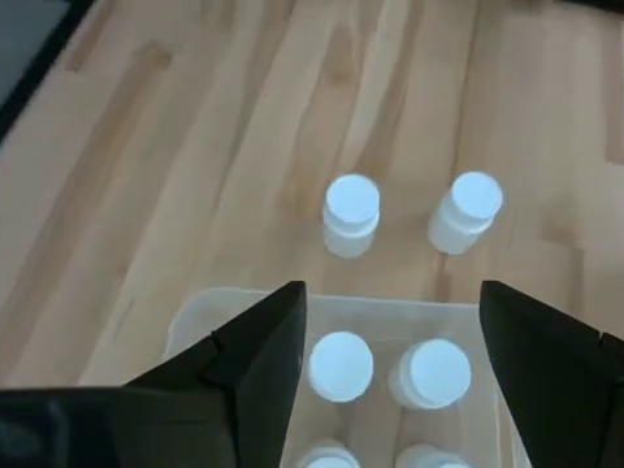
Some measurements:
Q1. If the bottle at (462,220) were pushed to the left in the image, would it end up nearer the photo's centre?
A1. yes

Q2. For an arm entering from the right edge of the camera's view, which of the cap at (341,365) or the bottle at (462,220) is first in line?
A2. the bottle

